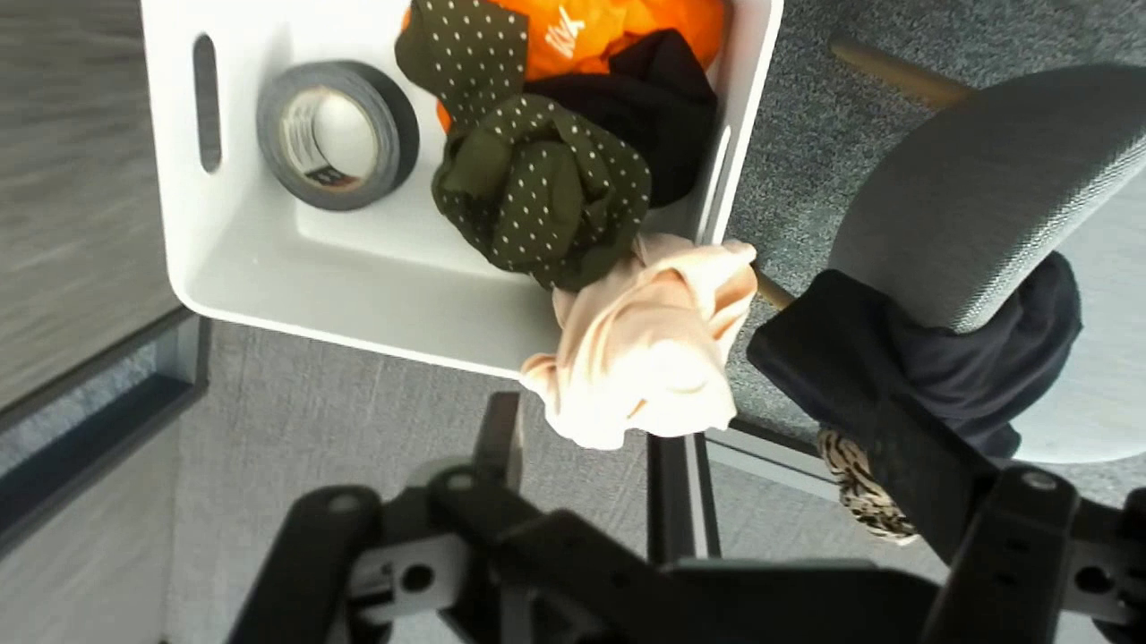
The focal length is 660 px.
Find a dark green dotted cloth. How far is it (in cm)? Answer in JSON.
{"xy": [543, 182], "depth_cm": 48.2}
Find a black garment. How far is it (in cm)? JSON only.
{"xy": [650, 101], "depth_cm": 46.2}
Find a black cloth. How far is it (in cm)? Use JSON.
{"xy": [977, 377], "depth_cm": 45.2}
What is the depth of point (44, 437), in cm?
124.2
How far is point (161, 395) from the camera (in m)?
1.475
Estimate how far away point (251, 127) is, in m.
0.526
